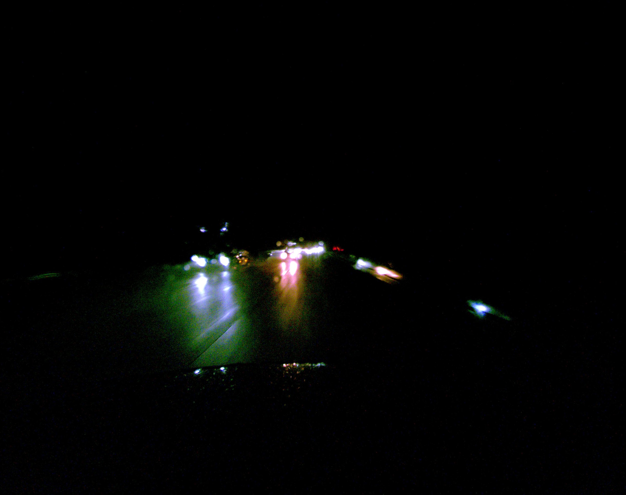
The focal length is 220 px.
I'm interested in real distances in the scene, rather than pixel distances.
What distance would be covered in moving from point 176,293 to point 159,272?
11.6 m

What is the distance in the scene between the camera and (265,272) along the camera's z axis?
51.9 feet

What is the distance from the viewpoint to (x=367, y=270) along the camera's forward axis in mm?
12659

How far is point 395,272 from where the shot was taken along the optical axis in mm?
8489

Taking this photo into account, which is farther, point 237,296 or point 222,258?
point 222,258

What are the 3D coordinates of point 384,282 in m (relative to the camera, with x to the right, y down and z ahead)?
(3.04, 1.38, 9.45)

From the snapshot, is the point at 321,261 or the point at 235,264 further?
the point at 321,261

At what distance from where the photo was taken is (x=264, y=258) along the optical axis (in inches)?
1118

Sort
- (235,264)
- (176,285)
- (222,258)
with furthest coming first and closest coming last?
(235,264), (222,258), (176,285)

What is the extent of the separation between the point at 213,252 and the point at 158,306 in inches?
428

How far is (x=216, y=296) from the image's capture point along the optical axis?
8.08 metres

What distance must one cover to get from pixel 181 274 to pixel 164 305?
1003 centimetres

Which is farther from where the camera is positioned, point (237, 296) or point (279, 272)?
point (279, 272)

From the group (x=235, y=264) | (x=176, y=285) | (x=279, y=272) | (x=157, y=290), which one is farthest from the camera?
(x=235, y=264)

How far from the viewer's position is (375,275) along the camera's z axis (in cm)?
1092

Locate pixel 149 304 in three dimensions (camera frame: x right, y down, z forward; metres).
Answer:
(-5.46, 1.80, 7.29)

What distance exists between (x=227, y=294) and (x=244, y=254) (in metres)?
12.5

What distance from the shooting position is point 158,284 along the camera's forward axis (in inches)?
458

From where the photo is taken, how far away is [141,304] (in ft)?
23.7

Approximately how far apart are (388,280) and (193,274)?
1392cm

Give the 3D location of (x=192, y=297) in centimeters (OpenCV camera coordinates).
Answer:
(-450, 174, 812)

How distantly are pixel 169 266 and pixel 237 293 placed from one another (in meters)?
18.7

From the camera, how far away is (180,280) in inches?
505
